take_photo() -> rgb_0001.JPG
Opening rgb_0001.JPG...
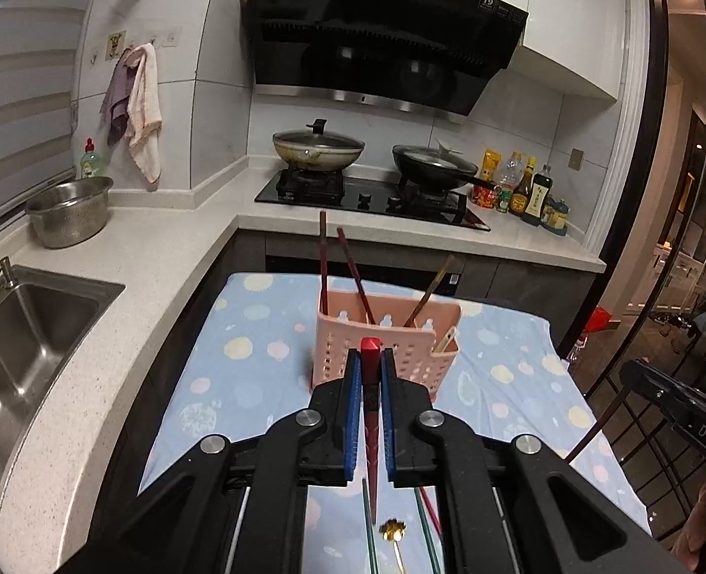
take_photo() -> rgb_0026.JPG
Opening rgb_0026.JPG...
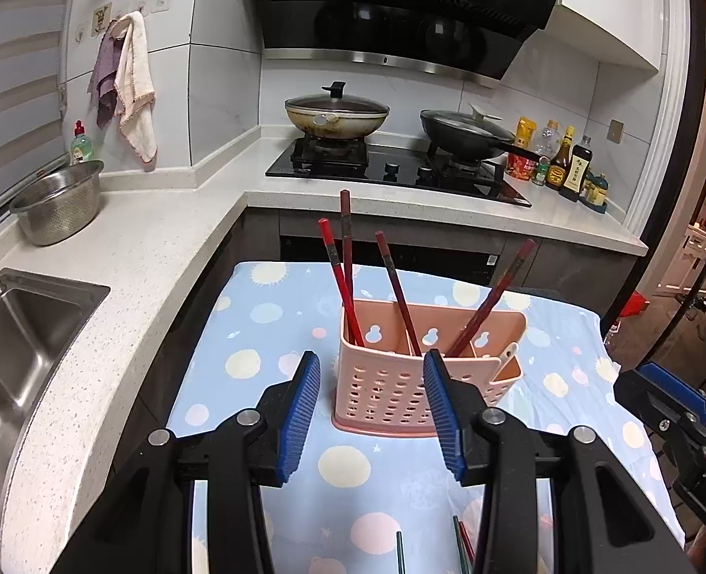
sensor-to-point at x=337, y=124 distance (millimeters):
755
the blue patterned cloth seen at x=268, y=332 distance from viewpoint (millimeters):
420
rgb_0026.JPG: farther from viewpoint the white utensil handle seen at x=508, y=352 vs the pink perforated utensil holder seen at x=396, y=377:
white utensil handle
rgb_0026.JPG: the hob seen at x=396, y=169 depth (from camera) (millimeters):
786
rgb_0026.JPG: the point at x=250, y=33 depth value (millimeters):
745
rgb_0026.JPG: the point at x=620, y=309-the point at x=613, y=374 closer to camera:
point at x=613, y=374
